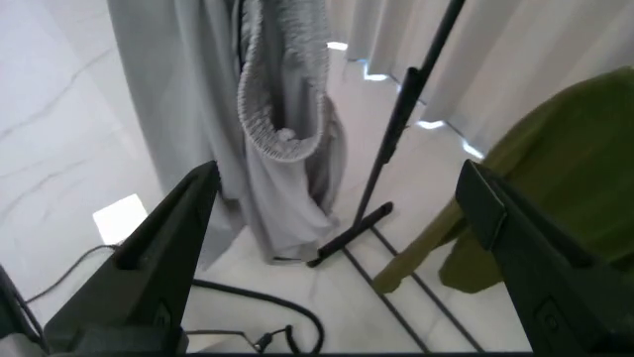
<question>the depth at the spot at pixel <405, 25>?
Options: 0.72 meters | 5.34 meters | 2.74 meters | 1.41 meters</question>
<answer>1.41 meters</answer>
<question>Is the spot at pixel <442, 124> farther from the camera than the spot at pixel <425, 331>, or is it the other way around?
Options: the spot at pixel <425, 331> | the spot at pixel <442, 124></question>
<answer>the spot at pixel <442, 124></answer>
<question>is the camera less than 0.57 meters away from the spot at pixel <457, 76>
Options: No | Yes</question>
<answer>No</answer>
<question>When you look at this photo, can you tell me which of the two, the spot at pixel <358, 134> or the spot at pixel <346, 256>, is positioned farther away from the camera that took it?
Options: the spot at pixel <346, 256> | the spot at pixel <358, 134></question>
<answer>the spot at pixel <358, 134></answer>
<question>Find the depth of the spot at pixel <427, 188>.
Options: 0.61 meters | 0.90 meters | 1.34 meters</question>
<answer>1.34 meters</answer>
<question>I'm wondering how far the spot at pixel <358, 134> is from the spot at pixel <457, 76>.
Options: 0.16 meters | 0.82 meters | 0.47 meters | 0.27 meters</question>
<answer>0.47 meters</answer>
